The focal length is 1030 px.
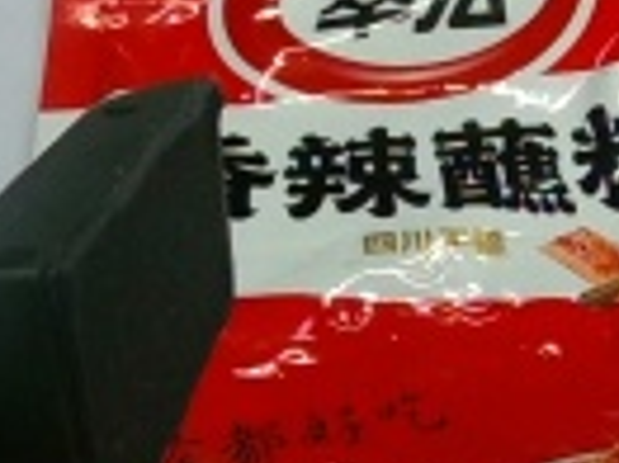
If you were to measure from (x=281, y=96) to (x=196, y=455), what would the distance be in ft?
0.293

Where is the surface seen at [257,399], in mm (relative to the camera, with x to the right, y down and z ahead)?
(-7, 25, 161)

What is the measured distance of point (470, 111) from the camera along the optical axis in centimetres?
21.1

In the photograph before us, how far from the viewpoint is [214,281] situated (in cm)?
10.7

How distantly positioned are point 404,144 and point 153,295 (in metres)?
0.121

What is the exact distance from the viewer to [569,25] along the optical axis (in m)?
0.217

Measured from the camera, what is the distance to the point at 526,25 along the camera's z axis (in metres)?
0.218

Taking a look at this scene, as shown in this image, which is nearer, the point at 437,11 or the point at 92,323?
the point at 92,323

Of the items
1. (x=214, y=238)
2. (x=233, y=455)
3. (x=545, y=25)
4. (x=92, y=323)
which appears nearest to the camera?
(x=92, y=323)

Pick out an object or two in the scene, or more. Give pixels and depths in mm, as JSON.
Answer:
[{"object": "red seasoning packet", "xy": [465, 214], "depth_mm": 191}]

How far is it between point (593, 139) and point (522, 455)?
79 millimetres

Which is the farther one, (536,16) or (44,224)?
(536,16)

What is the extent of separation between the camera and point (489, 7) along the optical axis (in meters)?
0.222

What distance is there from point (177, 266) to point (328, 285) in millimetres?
82

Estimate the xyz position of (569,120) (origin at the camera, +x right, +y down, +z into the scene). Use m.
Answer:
(0.054, -0.023, 0.206)

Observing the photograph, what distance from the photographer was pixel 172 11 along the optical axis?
0.236m

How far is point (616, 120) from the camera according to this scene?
0.203m

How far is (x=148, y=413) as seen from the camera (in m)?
0.092
